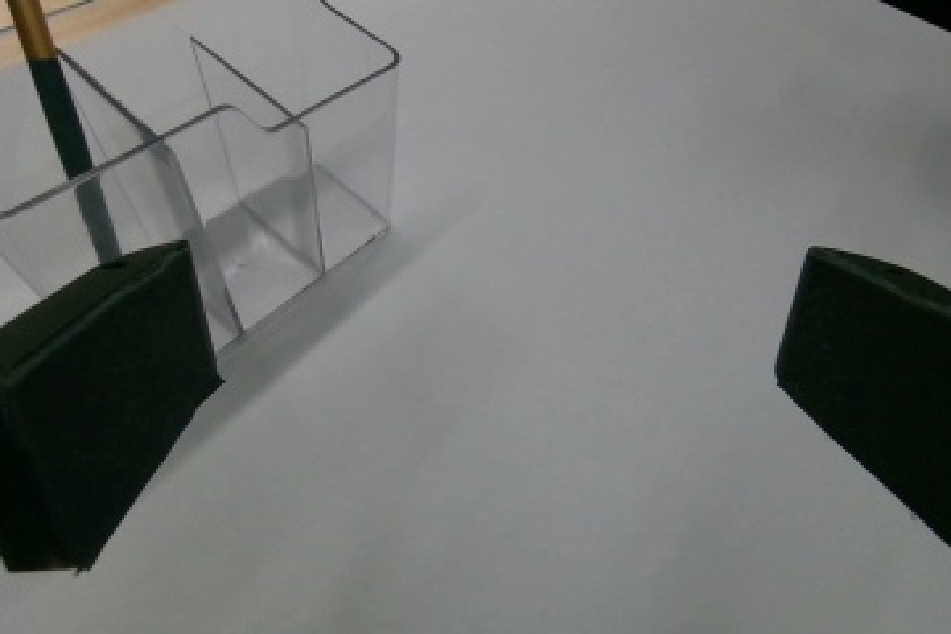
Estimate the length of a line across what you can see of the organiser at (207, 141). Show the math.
Physical span ≈ 12.4 cm
Edge pixels: (1, 253), (395, 101)
Apparent span = sqrt((395 - 1)^2 + (253 - 101)^2) = 422 px
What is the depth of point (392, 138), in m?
0.22
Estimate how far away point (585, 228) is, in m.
0.28
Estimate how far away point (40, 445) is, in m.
0.06
